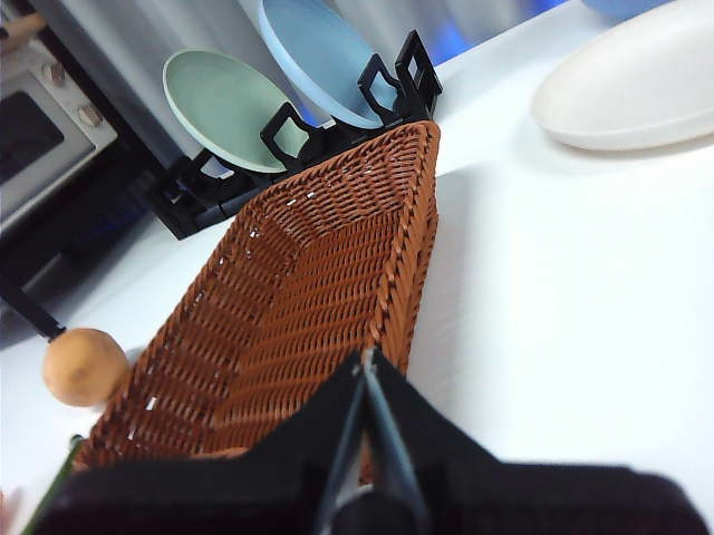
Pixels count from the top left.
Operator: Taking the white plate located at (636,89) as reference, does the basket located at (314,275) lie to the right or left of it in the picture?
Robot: Left.
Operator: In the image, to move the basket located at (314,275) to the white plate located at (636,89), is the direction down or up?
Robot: Up.
